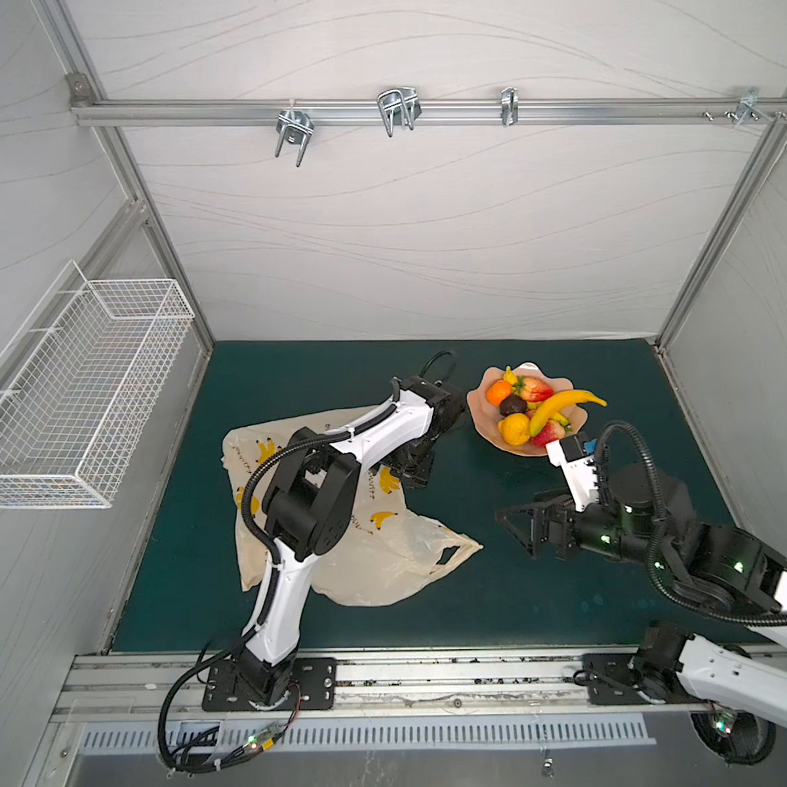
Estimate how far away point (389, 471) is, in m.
0.85
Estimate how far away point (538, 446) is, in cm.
100.4
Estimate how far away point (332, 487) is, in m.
0.54
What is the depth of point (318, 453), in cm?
58.2
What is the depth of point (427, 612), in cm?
83.2
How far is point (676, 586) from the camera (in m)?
0.49
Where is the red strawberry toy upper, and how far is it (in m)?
(534, 389), 1.041 m
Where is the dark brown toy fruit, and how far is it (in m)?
(514, 404), 1.055 m
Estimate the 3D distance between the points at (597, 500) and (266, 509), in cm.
41.5
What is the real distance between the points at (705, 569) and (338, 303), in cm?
93.4
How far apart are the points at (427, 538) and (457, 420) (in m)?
0.22
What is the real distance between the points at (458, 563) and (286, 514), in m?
0.41
